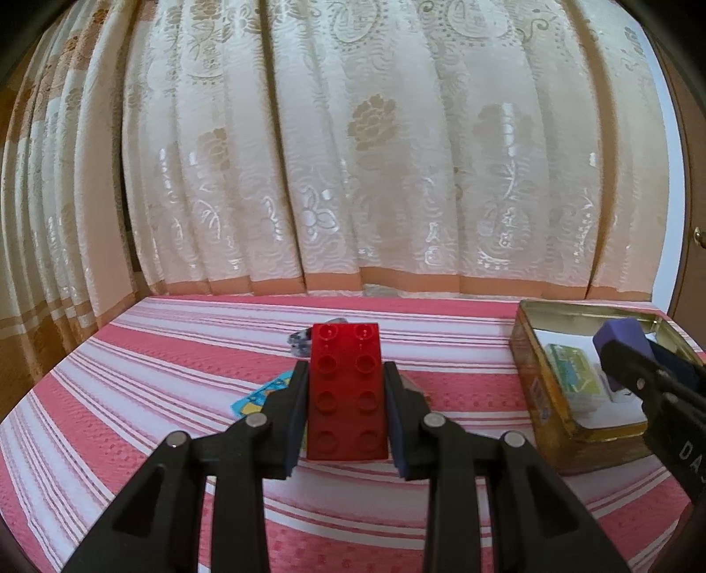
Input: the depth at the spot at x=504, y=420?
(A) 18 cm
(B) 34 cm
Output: (A) 18 cm
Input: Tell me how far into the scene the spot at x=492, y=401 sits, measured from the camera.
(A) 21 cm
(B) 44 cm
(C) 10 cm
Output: (A) 21 cm
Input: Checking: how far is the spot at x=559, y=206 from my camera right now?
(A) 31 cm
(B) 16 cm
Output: (A) 31 cm
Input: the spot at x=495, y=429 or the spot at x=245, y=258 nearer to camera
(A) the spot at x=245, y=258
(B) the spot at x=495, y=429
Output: (B) the spot at x=495, y=429
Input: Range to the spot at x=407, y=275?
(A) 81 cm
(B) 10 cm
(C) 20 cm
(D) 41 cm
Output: (D) 41 cm
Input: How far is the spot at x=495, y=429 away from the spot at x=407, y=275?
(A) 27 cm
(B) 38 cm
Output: (A) 27 cm
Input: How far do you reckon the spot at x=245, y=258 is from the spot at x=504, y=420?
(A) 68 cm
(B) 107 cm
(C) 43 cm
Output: (C) 43 cm
